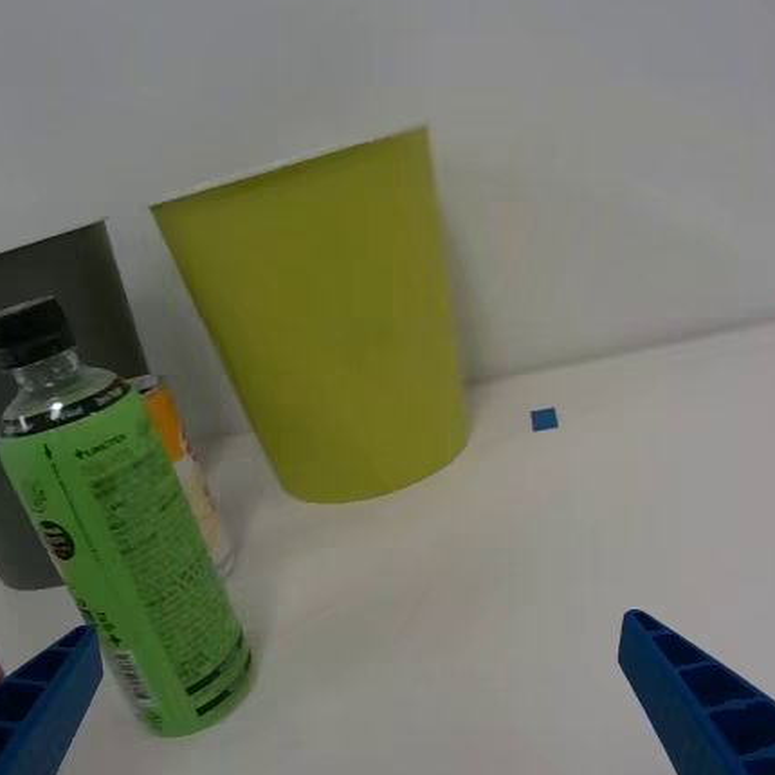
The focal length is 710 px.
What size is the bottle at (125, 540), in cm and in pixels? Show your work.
Actual size ≈ 20.7 cm
Edges: (9, 309), (215, 720)
Size in the image = √((215 − 9)² + (720 − 309)²) = 460 px
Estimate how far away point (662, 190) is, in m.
0.566
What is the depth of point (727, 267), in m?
0.588
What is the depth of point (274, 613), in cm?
40.6
